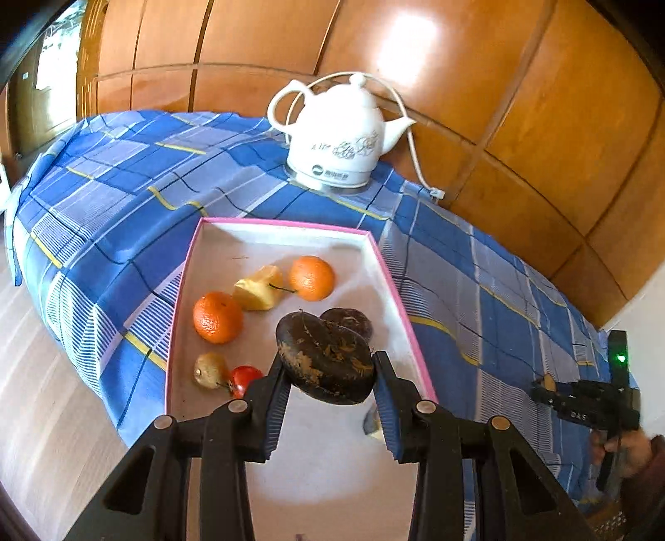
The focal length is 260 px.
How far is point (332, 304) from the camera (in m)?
0.240
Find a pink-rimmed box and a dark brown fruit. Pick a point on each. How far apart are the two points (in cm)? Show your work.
Pink-rimmed box: pixel (374, 290), depth ≈ 26.3 cm
Dark brown fruit: pixel (326, 360), depth ≈ 9.5 cm
Offset in the image plane ≈ 5.4 cm
Depth offset = 26.3 − 9.5 = 16.8 cm
Distance = √(offset in the image plane² + depth offset²) = √(5.4² + 16.8²) = 17.6 cm
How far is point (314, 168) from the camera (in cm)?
35.8
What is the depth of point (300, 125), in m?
0.331
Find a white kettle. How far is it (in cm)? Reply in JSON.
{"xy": [337, 137], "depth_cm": 31.8}
